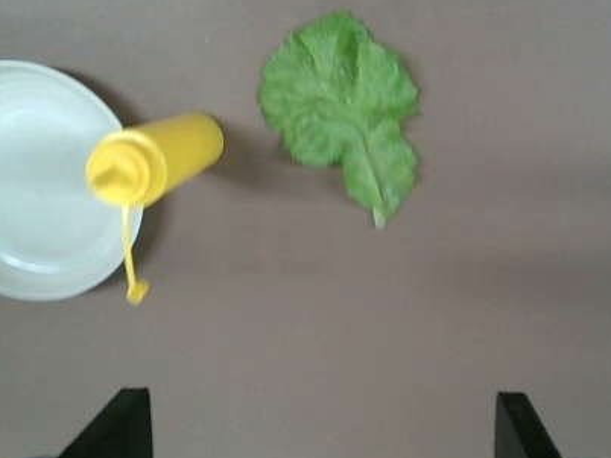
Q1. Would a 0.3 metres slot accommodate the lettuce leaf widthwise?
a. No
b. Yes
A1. b. Yes

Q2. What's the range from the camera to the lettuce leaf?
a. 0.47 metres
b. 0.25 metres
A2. a. 0.47 metres

